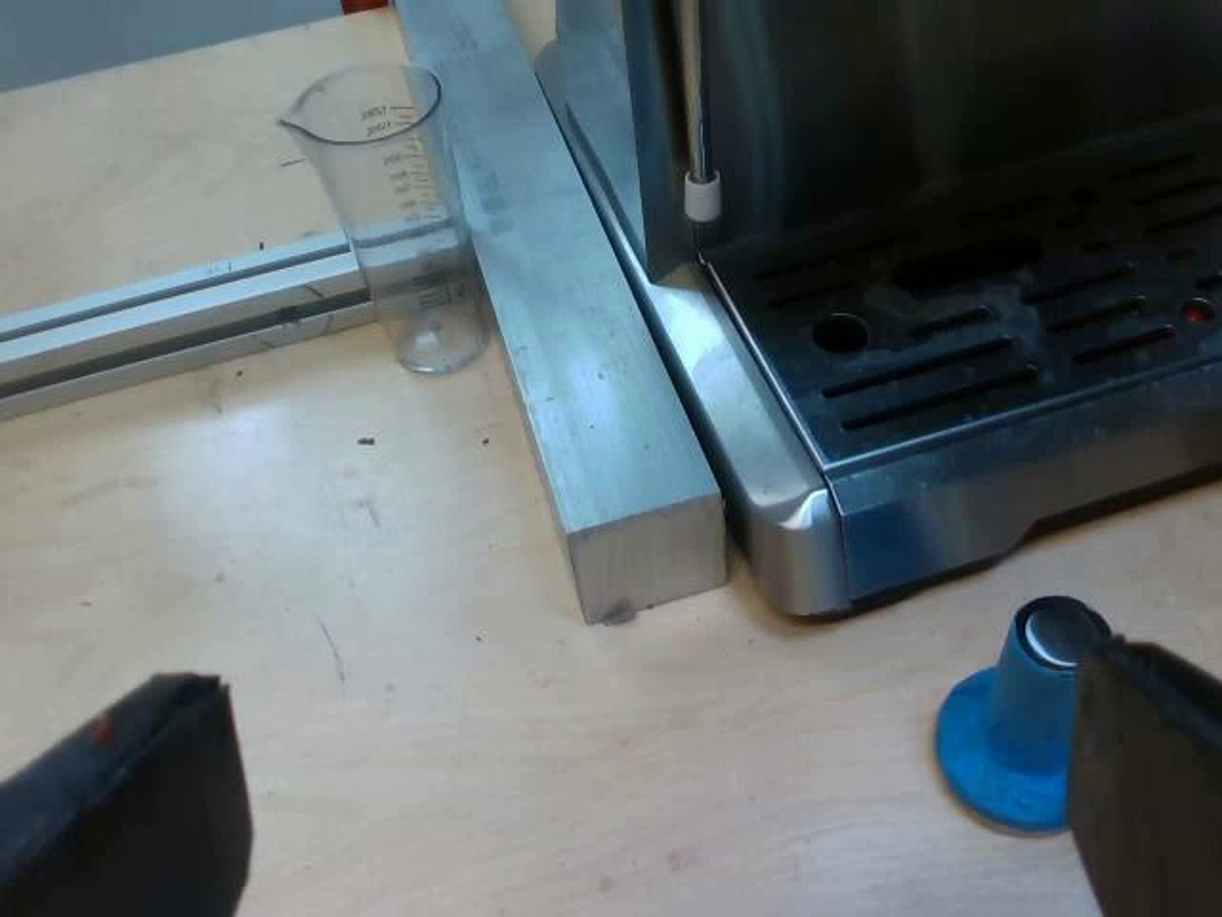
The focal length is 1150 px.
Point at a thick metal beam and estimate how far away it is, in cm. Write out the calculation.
Pixel: (575, 363)
Edges: (496, 315), (623, 276)
Size in the image = √((623 - 496)² + (315 - 276)²) = 133 px
True size ≈ 5.0 cm
Depth = focal length × true size / size in the image = 1150 × 5.0 / 133 = 43.2 cm
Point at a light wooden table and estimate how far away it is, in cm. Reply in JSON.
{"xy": [380, 633], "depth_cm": 40.3}
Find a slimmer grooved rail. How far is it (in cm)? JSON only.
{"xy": [174, 314], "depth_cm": 48.3}
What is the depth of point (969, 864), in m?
0.330
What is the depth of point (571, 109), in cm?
49.7
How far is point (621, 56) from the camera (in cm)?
38.0
